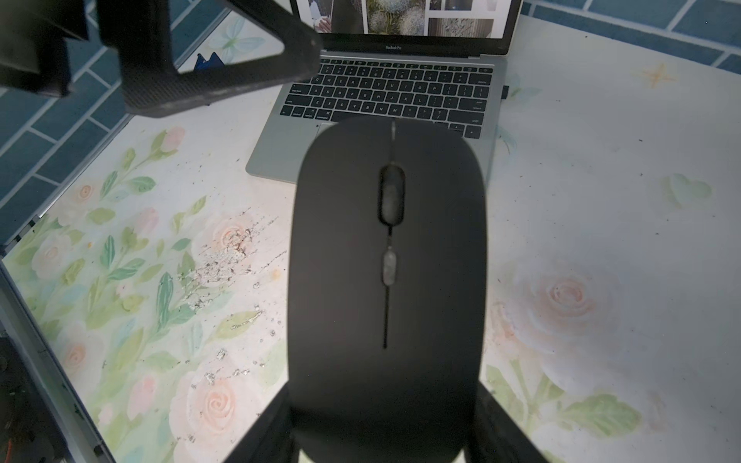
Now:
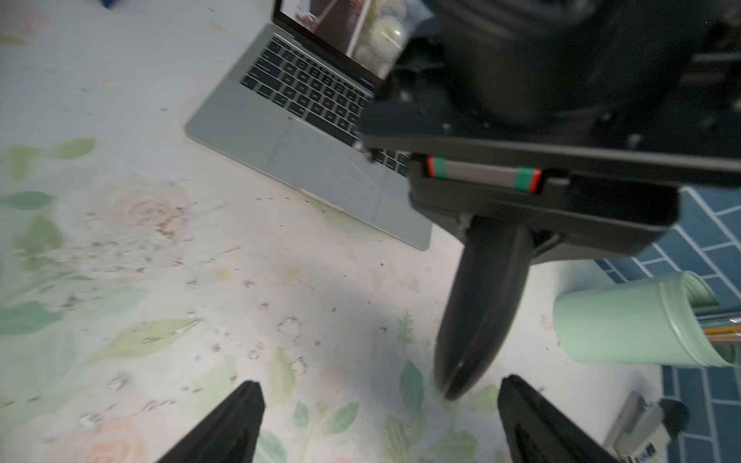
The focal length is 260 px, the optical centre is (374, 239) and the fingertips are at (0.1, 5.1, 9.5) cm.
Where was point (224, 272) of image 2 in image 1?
[276, 273]
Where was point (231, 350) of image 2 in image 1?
[282, 335]
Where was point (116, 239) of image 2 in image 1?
[217, 260]
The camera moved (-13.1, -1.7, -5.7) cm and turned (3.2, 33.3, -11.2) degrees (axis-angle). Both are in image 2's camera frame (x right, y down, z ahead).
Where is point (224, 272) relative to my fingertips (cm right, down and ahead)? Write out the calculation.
In image 1: (276, 273)
Lens distortion: small
Without the rotation = (276, 273) rotated by (-3.2, -33.3, 11.2) degrees = (3, 260)
Disparity in x = 3 − 224 = -221 px
Pixels from centre = 3 − 374 = -371 px
Depth = (focal length × move right − pixels from centre × move ahead) ÷ disparity = (260 × (-13.1) − (-371) × (-5.7)) ÷ (-221) = (-3406 − 2114.7) ÷ (-221) = -5520.7 ÷ (-221) = 25.0 cm
Right of the camera ≈ -14.4 cm
Down from the camera ≈ 2.9 cm
From the fingertips = (right, down, depth) − fingertips = (-14.4, 2.9, 25.0) − (0.1, 5.1, 9.5) = (-14.5, -2.2, 15.5) cm
Between the fingers? no
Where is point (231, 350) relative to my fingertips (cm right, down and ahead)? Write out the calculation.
In image 1: (282, 335)
Lens distortion: small
Without the rotation = (282, 335) rotated by (-3.2, -33.3, 11.2) degrees = (-14, 363)
Disparity in x = -14 − 231 = -245 px
Pixels from centre = -14 − 374 = -388 px
Depth = (focal length × move right − pixels from centre × move ahead) ÷ disparity = (260 × (-13.1) − (-388) × (-5.7)) ÷ (-245) = (-3406 − 2211.6) ÷ (-245) = -5617.6 ÷ (-245) = 22.9 cm
Right of the camera ≈ -12.6 cm
Down from the camera ≈ 9.1 cm
From the fingertips = (right, down, depth) − fingertips = (-12.6, 9.1, 22.9) − (0.1, 5.1, 9.5) = (-12.7, 4.0, 13.4) cm
Between the fingers? no
